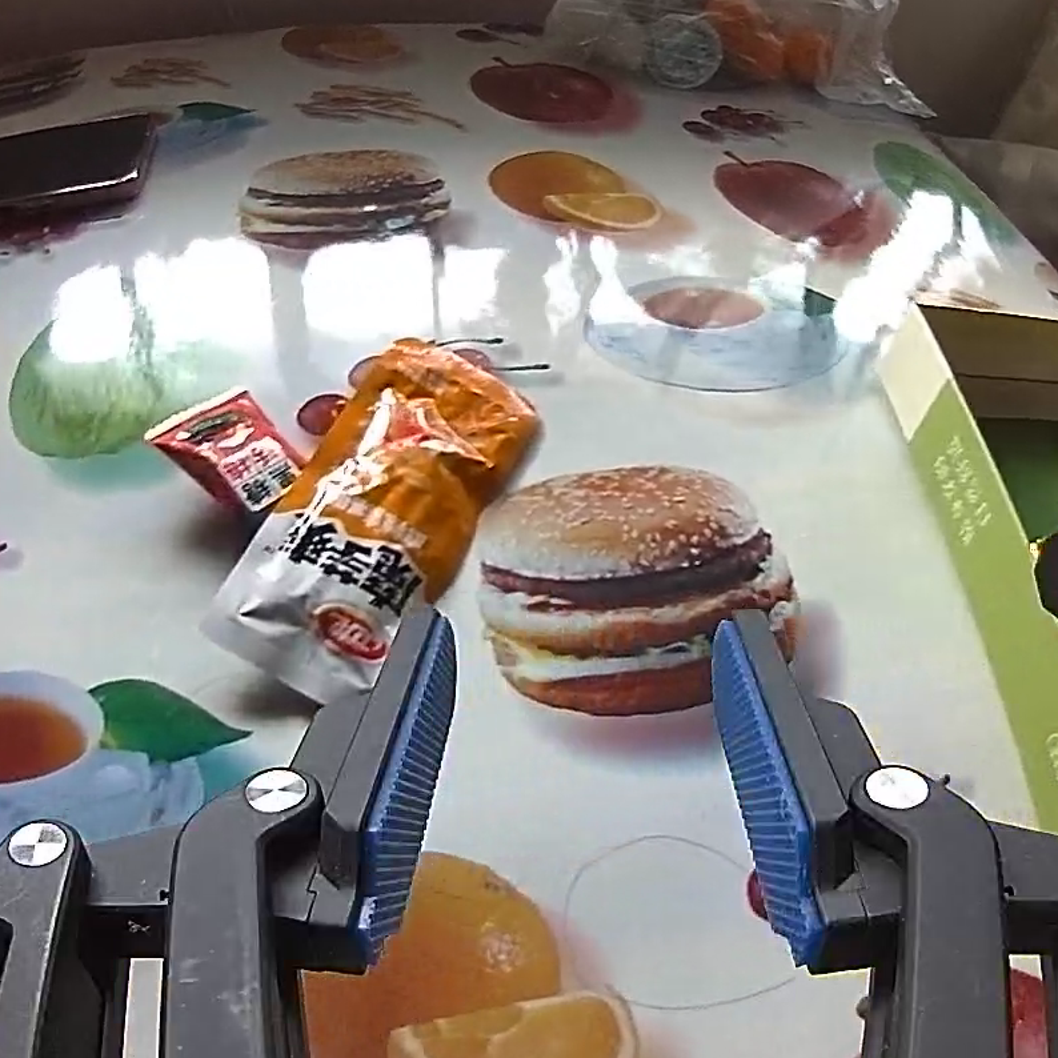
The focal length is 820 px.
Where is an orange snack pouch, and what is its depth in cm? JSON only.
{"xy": [371, 532], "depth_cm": 21.6}
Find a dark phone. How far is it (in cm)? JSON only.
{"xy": [83, 165], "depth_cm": 32.1}
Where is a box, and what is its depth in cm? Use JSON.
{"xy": [949, 400], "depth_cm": 25.7}
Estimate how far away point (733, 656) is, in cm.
10.7
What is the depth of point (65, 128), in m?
0.343
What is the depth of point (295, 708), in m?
0.191
